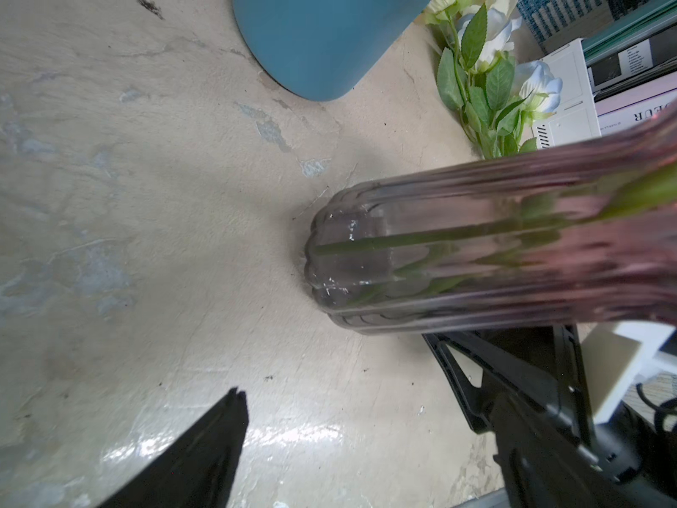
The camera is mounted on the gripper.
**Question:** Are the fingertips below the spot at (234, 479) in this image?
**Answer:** No.

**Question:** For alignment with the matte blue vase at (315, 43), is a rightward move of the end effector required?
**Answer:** No.

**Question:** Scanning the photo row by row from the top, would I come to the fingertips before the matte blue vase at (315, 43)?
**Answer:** No.

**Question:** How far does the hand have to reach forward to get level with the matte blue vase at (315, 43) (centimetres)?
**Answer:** 13.4cm.

